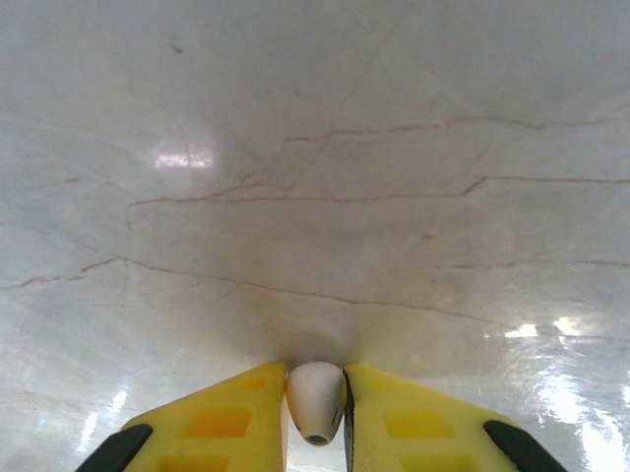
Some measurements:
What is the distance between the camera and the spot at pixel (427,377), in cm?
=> About 9.0 cm.
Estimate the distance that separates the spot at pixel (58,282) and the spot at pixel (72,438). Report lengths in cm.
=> About 12.4 cm.
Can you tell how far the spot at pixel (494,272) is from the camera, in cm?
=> About 6.2 cm.
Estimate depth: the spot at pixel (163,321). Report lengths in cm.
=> About 8.4 cm.
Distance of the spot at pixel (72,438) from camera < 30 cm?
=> Yes.
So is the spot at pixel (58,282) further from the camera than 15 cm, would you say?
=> No.
